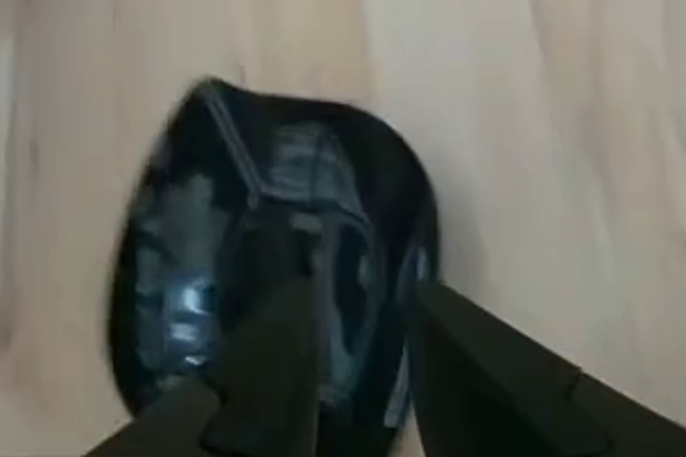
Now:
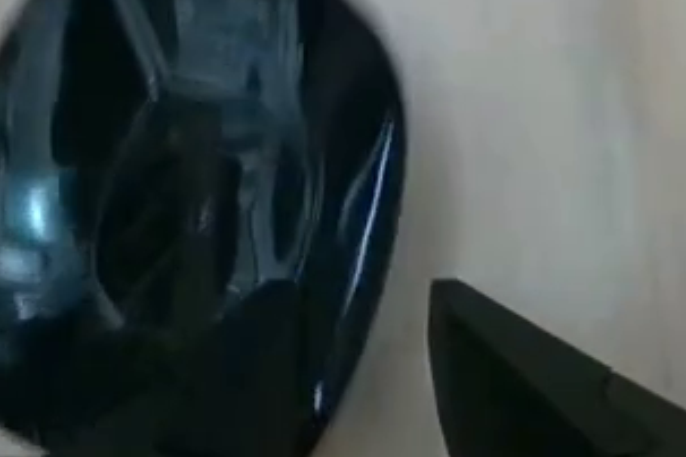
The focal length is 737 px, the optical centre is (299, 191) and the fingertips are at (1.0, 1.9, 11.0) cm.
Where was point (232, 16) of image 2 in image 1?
[305, 141]
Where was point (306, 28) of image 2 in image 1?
[361, 146]
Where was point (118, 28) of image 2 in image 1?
[225, 152]
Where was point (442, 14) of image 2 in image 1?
[463, 131]
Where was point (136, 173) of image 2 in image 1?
[245, 259]
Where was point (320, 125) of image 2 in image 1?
[384, 224]
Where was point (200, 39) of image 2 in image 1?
[283, 158]
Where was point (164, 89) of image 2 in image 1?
[261, 197]
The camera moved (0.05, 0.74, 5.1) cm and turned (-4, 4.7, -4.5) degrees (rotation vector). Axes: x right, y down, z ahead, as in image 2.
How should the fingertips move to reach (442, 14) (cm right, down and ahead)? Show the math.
In image 1: (463, 131)
Lens distortion: small
Without the rotation = (463, 131) rotated by (4, -4.7, 4.5) degrees = (408, 91)
Disparity in y = 91 - 14 = 77 px
Pixels from centre = 91 - 191 = -100 px
Depth = (focal length * move down - pixels from centre * move ahead) / disparity = (737 * 0.74 - (-100) * 5.1) / 77 = (545.38 - (-510)) / 77 = 1055.38 / 77 = 13.7 cm
Right of the camera = (x - centre x) * depth / focal length = (442 - 299) * 13.7 / 737 = 2.7 cm
Down from the camera = (y - centre y) * depth / focal length = (14 - 191) * 13.7 / 737 = -3.3 cm
Offset = (right, down, depth) - fingertips = (2.7, -3.3, 13.7) - (1.0, 1.9, 11.0) = (1.7, -5.2, 2.7) cm
Would closing now pinch that exact spot? no
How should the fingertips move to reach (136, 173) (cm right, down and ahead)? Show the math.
In image 1: (245, 259)
Lens distortion: small
Without the rotation = (245, 259) rotated by (4, -4.7, 4.5) degrees = (181, 201)
Disparity in x = 181 - 136 = 45 px
Pixels from centre = 181 - 299 = -118 px
Depth = (focal length * move right - pixels from centre * move ahead) / disparity = (737 * 0.05 - (-118) * 5.1) / 45 = (36.85 - (-601.8)) / 45 = 638.65 / 45 = 14.2 cm
Right of the camera = (x - centre x) * depth / focal length = (136 - 299) * 14.2 / 737 = -3.1 cm
Down from the camera = (y - centre y) * depth / focal length = (173 - 191) * 14.2 / 737 = -0.3 cm
Offset = (right, down, depth) - fingertips = (-3.1, -0.3, 14.2) - (1.0, 1.9, 11.0) = (-4.1, -2.2, 3.2) cm
Would closing now pinch that exact spot? no
